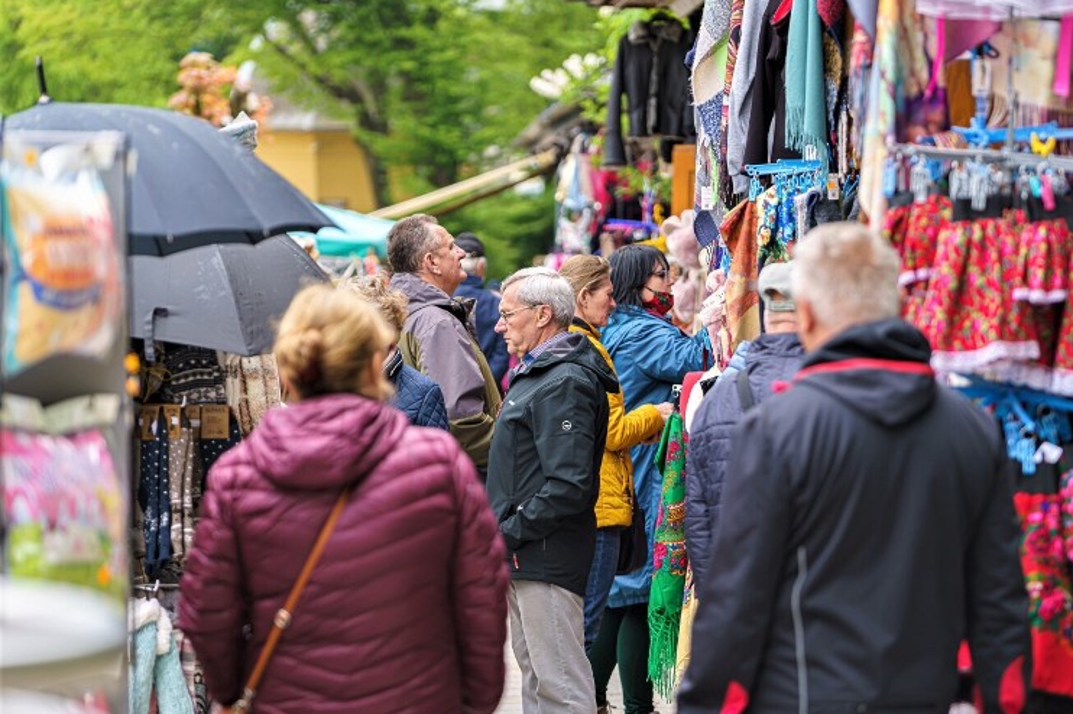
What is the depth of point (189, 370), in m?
9.483
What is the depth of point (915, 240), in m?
7.951
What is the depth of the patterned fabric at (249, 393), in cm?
990.3
